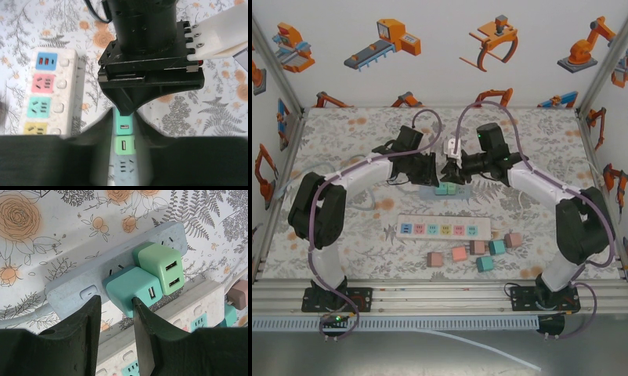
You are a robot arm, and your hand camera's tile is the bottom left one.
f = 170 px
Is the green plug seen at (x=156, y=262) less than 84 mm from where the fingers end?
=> yes
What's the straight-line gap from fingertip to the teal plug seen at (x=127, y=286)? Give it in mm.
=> 16 mm in a straight line.
